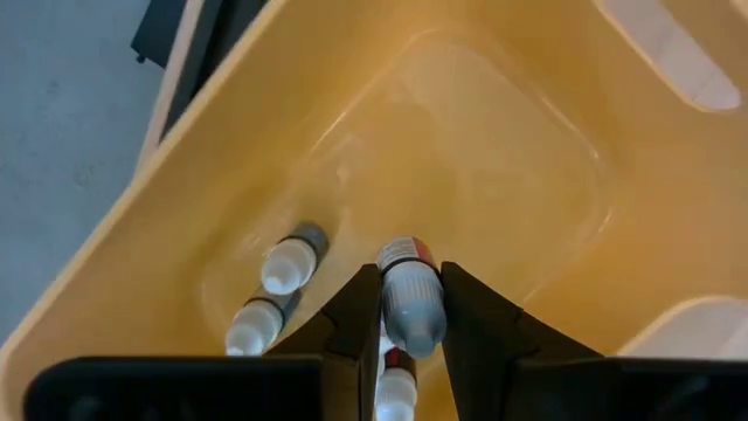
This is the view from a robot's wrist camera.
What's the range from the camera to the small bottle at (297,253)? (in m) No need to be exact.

Depth: 0.14 m.

